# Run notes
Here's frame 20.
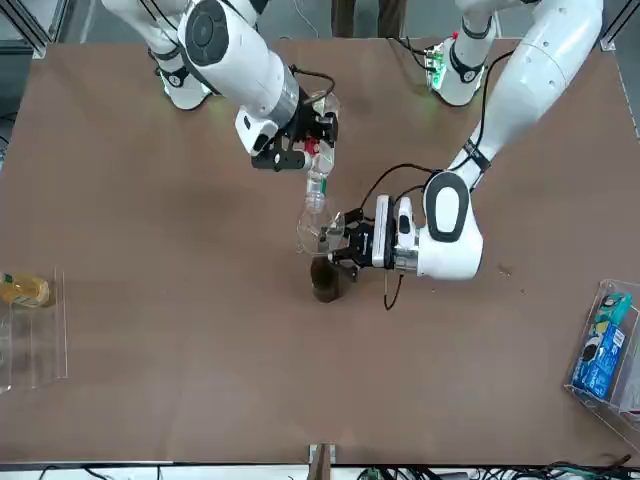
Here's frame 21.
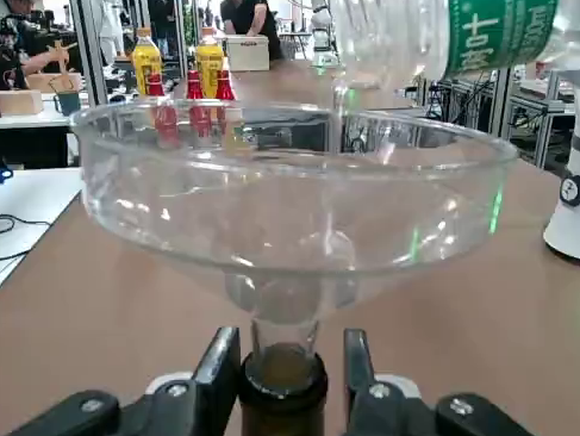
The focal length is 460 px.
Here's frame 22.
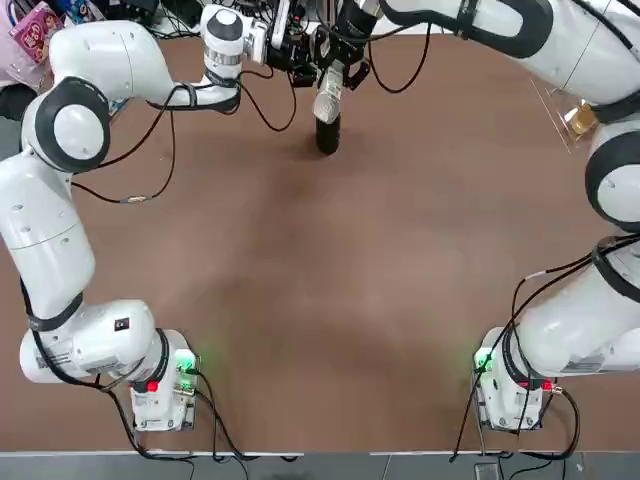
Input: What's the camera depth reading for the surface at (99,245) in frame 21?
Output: ~886 mm.
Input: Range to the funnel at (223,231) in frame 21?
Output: ~101 mm.
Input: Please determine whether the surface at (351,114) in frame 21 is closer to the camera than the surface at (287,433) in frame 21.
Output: No.
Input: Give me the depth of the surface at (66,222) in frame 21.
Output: ~989 mm.
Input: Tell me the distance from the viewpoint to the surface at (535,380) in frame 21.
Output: ~521 mm.
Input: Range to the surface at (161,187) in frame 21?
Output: ~103 mm.
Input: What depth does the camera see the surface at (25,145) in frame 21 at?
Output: ~2162 mm.
